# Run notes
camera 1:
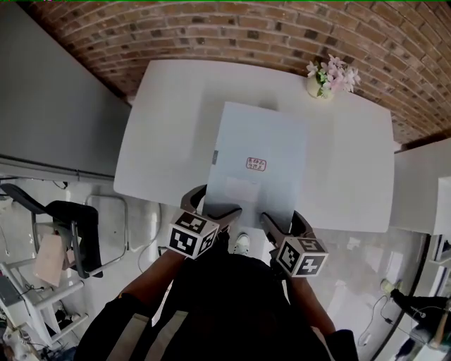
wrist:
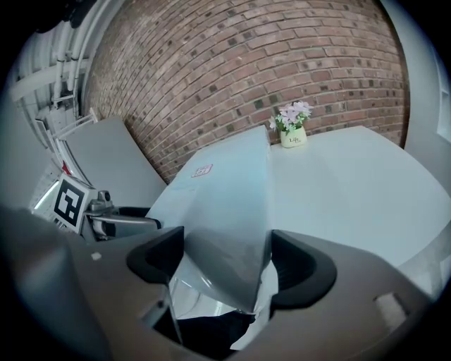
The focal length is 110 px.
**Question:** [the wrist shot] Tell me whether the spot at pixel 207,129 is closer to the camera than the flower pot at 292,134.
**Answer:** No

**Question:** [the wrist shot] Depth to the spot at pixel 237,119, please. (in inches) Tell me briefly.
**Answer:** 20.8 inches, roughly.

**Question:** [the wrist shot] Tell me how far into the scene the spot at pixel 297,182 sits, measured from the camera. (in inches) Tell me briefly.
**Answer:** Roughly 11.3 inches.

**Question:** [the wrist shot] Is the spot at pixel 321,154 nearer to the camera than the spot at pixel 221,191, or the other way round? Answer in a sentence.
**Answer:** It looks like the spot at pixel 221,191 is nearer.

